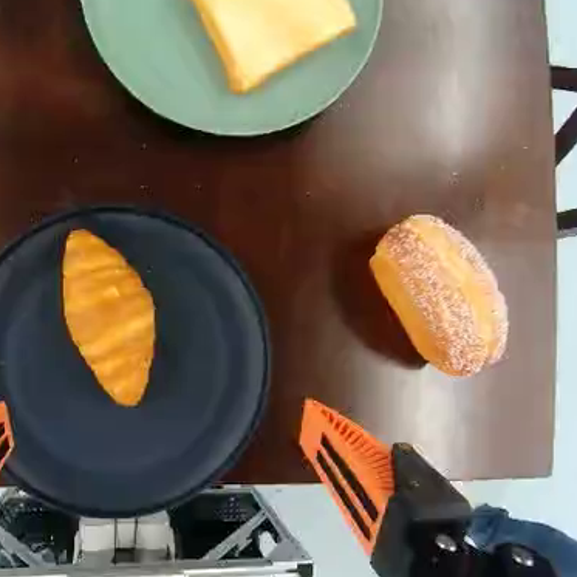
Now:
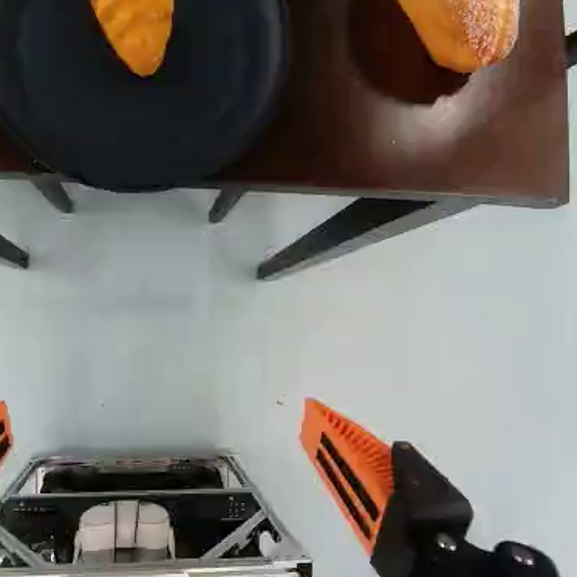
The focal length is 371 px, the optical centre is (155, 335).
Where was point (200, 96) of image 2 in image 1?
[184, 405]
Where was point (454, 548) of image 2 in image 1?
on the gripper
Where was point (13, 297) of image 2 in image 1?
hidden
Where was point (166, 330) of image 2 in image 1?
hidden
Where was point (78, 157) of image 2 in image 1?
[65, 475]
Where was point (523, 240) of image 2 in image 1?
hidden
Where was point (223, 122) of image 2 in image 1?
[208, 431]
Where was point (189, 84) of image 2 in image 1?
[173, 393]
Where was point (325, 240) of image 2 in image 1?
hidden
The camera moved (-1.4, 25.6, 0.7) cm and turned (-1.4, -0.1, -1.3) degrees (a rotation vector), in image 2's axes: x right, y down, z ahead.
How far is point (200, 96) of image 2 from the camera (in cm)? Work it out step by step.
Match in image 1: (184, 405)
Lens distortion: small
With the camera's turn undone = (184, 405) rotated by (1.4, 0.1, 1.3) degrees = (183, 396)
Parallax in y = 396 - 96 = 300 px
Pixels from centre = 396 - 335 = 61 px
Depth = (focal length * move down - pixels from centre * move ahead) / parallax = (371 * 25.6 - 61 * 0.7) / 300 = (9497.6 - 42.7) / 300 = 9454.9 / 300 = 31.5 cm
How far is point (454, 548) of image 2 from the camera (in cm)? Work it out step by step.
Match in image 1: it moves with the camera, so can't triangulate
Depth by eye ~ 10.3 cm
